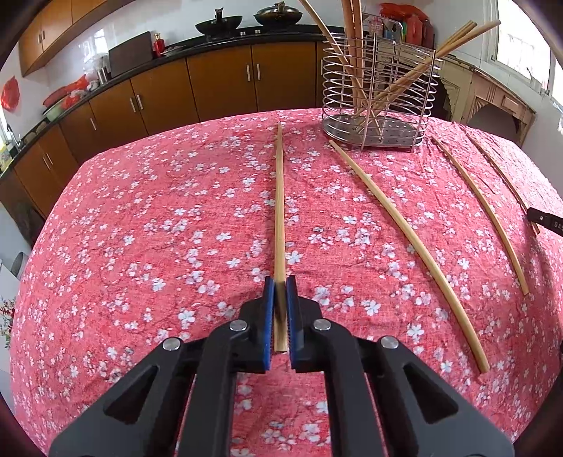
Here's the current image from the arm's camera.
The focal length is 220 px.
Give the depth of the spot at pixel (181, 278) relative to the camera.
Somewhere near 5.2 in.
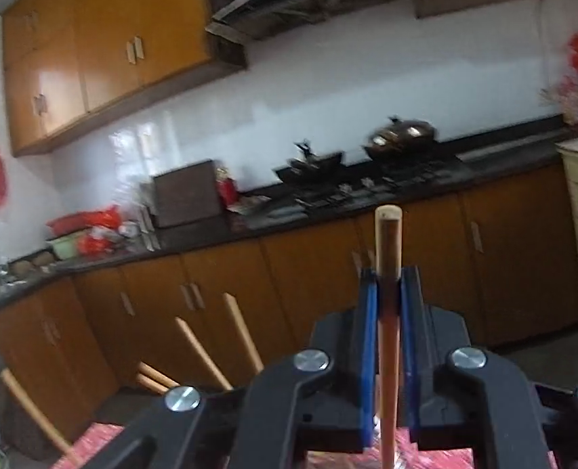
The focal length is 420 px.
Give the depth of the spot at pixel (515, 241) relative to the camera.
Somewhere near 50.8 in.
